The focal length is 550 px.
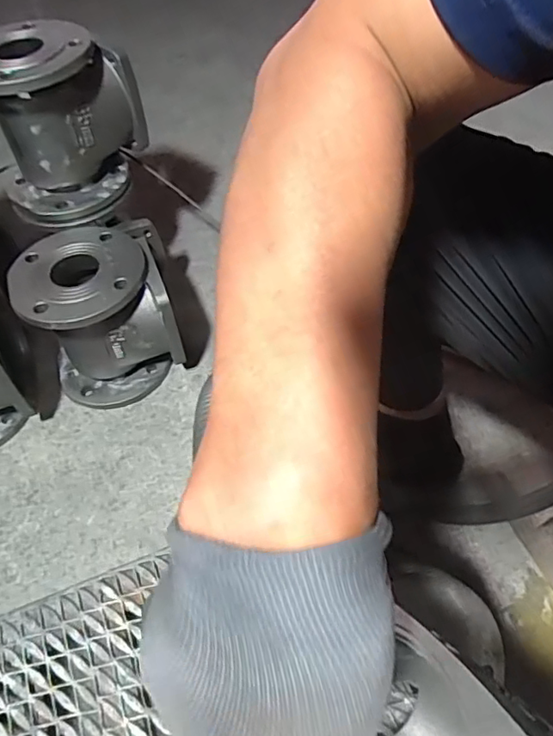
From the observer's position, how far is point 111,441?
0.767 metres

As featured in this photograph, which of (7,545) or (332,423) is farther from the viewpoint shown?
(7,545)

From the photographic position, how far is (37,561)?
674mm

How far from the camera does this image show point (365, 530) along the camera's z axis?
170 mm

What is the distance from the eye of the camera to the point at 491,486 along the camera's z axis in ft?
2.275

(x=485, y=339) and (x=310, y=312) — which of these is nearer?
(x=310, y=312)

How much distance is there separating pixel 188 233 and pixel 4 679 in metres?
0.752

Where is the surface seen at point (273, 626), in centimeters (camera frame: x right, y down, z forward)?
(-0.1, 7.8, 16.7)

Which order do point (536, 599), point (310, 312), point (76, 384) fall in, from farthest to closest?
point (76, 384) → point (536, 599) → point (310, 312)

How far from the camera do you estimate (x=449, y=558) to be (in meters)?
0.655

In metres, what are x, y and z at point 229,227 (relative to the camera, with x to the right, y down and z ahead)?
(-0.020, -0.058, 0.225)

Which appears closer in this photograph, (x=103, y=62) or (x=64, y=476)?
(x=103, y=62)

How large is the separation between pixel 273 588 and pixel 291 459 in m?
0.038

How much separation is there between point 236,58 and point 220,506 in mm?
1405

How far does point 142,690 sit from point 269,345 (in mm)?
359

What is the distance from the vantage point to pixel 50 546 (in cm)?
68.2

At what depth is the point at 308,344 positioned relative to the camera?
0.619 feet

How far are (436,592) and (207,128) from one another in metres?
1.035

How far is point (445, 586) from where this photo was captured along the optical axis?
34.0 centimetres

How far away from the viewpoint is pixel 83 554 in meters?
0.675

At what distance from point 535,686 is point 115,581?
445 millimetres

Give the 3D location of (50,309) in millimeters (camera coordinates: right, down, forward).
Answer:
(-276, -72, 659)

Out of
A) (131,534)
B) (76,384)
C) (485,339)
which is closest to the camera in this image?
(485,339)
